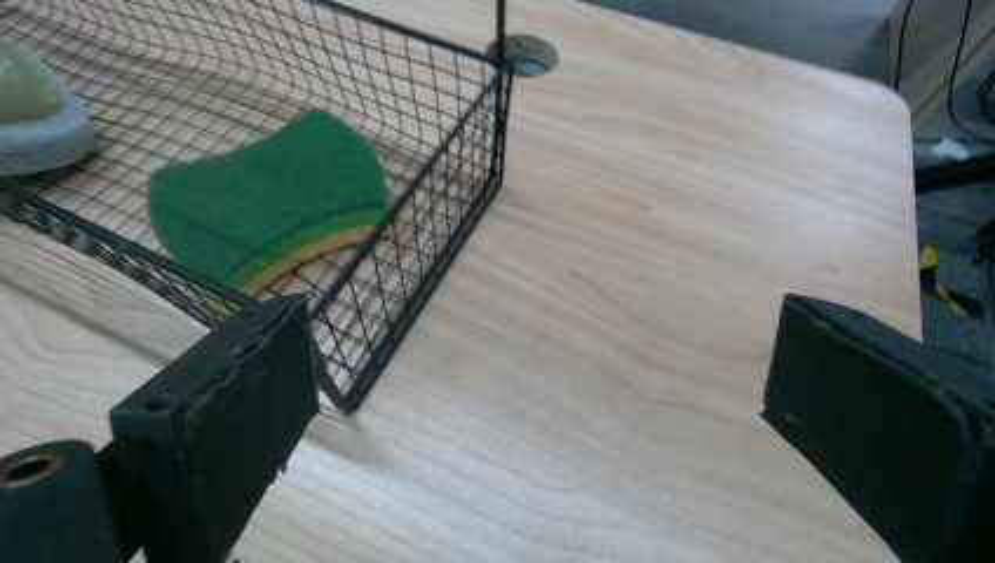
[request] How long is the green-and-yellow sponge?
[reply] It's 3.8 inches long.
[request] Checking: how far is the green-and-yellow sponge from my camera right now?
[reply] About 8.8 inches from the camera.
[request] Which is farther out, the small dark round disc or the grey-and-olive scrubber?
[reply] The small dark round disc is the more distant one.
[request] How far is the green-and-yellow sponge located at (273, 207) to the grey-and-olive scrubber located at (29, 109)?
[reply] Roughly 5.2 inches.
